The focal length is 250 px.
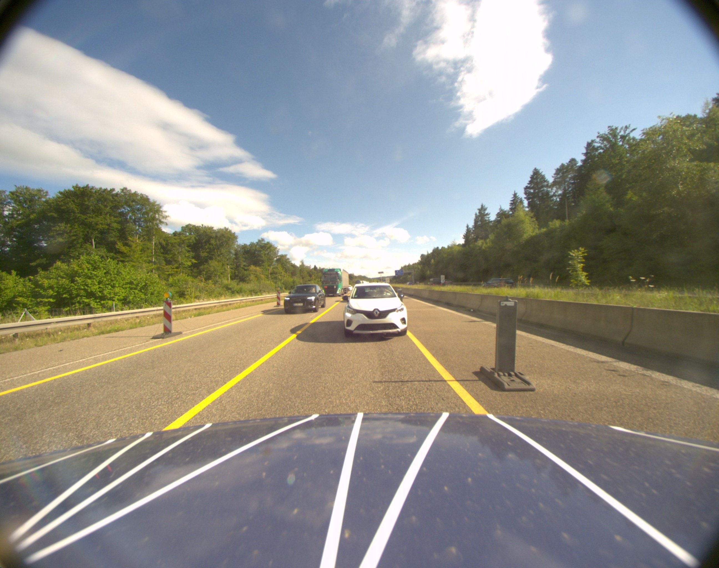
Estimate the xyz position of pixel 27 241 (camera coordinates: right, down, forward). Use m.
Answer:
(-65.50, -8.91, 49.64)

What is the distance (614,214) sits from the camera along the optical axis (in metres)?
30.8

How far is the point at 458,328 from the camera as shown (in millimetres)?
8564

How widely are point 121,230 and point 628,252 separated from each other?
283 ft

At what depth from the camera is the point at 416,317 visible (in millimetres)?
11783

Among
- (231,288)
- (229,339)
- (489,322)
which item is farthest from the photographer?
(231,288)

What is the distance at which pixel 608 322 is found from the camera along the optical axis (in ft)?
19.2

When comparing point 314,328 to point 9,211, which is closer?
point 314,328

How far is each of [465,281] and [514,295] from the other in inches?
2563

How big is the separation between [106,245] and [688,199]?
8758 cm

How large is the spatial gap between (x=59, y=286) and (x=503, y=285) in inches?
989

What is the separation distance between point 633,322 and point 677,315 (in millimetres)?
644

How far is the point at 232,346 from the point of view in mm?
7315

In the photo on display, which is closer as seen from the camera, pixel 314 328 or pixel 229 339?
pixel 229 339

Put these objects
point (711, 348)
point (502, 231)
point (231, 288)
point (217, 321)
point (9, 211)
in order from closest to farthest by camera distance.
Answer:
point (711, 348) → point (217, 321) → point (231, 288) → point (502, 231) → point (9, 211)

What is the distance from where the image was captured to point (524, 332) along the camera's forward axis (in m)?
7.70

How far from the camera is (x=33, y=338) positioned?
318 inches

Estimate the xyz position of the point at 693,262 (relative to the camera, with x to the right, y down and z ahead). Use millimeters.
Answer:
(28420, -2107, 21583)

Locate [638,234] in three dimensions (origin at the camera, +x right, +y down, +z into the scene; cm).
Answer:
(2672, -503, 2426)

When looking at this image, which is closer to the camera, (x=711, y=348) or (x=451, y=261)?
(x=711, y=348)

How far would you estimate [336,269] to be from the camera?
34220 mm

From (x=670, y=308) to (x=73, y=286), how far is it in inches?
1024

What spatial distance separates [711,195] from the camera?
20.1 meters
